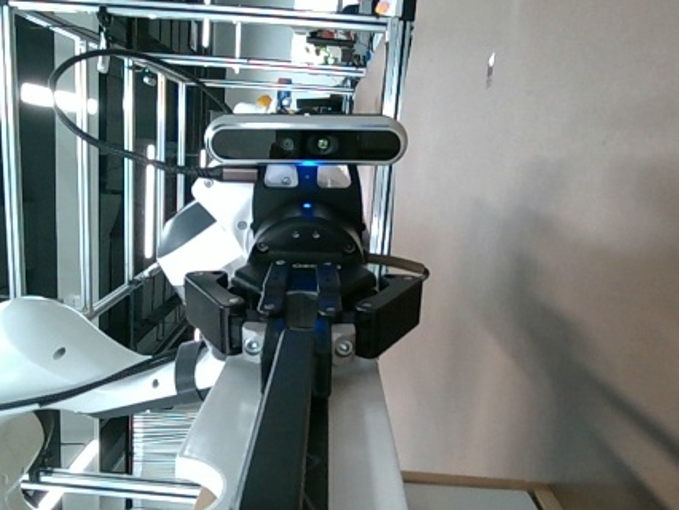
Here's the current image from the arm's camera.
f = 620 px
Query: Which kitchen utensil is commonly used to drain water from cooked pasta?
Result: A colander
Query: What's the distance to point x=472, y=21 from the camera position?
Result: 72.3 cm.
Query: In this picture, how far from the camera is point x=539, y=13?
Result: 48.6 cm.
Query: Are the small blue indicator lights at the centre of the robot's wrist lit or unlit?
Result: The blue indicator lights are lit.
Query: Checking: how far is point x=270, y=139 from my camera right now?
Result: 31.4 cm.
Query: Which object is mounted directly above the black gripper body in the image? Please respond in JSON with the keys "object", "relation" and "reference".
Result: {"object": "camera bar", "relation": "above", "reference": "black gripper body"}
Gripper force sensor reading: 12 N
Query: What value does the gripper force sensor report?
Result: 12 N
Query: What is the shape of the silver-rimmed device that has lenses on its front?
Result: It is an elongated bar with rounded ends.
